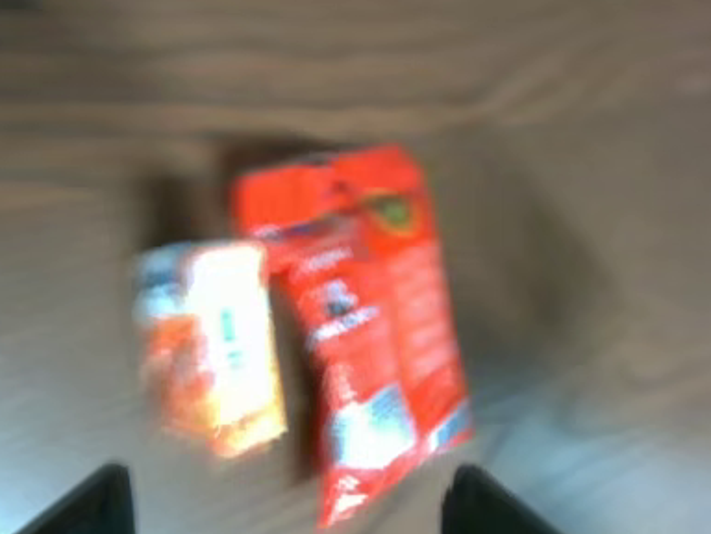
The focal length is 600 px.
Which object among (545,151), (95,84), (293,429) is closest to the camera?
(95,84)

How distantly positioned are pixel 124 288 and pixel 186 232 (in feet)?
0.115

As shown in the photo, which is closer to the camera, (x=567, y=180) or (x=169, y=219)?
(x=169, y=219)

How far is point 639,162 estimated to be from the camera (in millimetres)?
484

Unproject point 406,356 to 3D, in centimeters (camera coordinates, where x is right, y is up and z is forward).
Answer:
(2.3, -4.2, 28.3)

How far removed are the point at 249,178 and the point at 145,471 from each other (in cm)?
12.6

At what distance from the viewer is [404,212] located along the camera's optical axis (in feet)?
0.973

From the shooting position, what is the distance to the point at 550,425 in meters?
0.408

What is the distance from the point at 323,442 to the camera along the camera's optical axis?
0.260m

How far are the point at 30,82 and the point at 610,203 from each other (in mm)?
389

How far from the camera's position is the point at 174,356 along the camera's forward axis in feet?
0.689

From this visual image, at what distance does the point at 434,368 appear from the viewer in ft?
0.980

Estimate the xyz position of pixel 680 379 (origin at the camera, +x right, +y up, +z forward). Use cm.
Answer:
(26.3, -9.2, 52.1)

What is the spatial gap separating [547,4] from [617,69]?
8.9 centimetres

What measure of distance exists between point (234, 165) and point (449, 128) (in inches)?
5.58

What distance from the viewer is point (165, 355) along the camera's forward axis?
0.215m

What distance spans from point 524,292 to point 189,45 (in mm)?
251

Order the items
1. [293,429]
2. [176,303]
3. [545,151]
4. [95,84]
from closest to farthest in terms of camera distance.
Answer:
[176,303] < [95,84] < [293,429] < [545,151]

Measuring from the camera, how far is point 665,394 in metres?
0.506

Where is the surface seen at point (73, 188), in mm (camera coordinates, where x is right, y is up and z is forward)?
(-108, 30, 219)

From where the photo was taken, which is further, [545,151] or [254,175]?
[545,151]

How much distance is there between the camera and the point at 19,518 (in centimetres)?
20.4

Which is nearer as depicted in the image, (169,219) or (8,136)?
(8,136)
